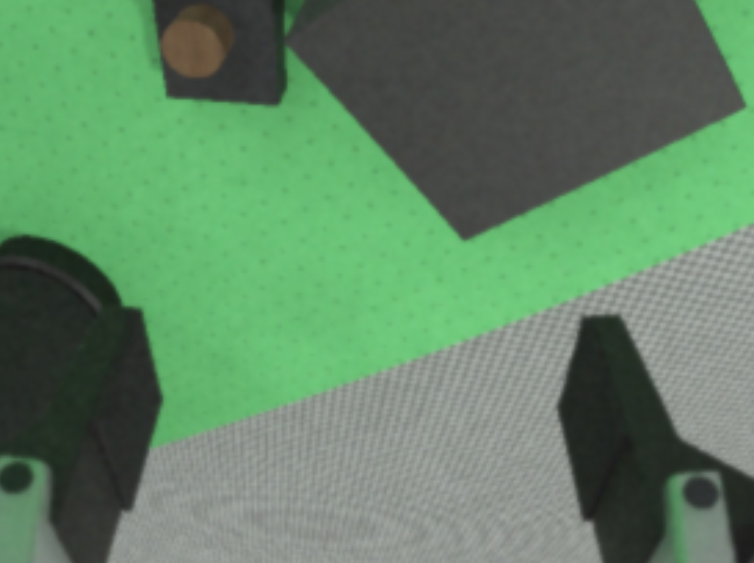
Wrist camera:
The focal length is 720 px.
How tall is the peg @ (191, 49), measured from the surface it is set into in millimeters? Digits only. 14
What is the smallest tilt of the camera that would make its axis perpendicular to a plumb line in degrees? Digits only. 44
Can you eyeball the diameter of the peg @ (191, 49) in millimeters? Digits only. 24
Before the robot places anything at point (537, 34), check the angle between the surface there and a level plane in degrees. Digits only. 0
